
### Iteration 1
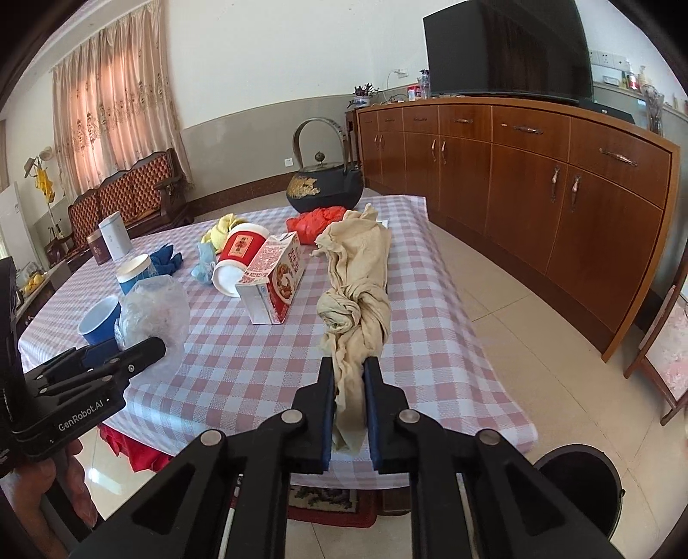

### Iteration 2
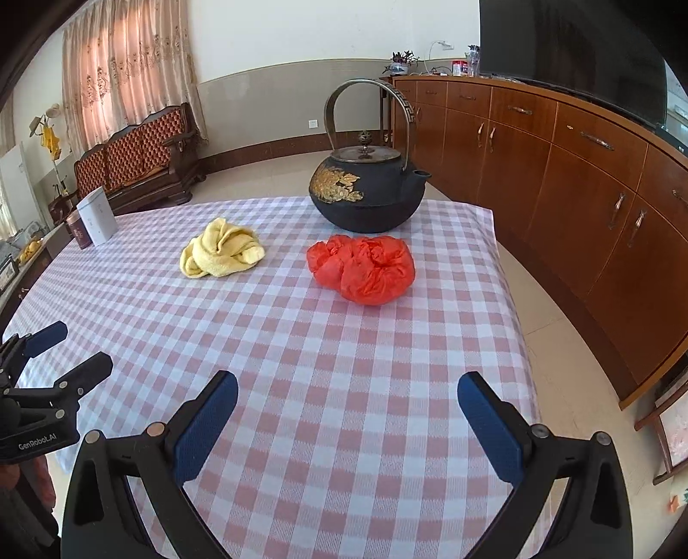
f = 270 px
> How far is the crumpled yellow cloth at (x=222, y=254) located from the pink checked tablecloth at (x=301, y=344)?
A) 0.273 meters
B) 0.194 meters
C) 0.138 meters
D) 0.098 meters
C
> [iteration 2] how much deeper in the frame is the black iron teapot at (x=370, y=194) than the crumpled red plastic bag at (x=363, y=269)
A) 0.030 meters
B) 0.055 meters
B
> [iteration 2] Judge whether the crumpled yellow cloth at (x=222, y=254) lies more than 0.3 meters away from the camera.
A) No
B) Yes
A
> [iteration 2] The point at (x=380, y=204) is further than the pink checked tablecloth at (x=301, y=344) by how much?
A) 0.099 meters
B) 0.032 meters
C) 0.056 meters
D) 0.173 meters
C
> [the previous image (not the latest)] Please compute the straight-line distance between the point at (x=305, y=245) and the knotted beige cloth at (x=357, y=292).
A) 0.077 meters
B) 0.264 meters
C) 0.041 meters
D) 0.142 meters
B
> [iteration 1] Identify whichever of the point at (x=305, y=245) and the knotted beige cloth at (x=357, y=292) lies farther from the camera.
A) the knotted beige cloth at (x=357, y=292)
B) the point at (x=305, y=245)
B
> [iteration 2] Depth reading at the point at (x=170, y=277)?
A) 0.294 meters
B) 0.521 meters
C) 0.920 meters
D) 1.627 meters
A
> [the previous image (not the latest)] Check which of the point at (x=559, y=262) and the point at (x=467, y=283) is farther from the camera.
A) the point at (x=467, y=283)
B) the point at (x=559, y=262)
A
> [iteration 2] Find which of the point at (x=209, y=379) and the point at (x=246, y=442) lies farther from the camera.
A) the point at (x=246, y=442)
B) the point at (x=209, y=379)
B
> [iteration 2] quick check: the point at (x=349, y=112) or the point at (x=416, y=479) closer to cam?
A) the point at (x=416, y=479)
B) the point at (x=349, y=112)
A
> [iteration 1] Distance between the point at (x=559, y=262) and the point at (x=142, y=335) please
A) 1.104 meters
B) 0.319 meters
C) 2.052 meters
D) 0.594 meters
A
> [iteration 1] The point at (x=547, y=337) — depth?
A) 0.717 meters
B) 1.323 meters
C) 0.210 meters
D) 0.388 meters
A
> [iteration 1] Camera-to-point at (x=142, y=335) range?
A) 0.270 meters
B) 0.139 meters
B
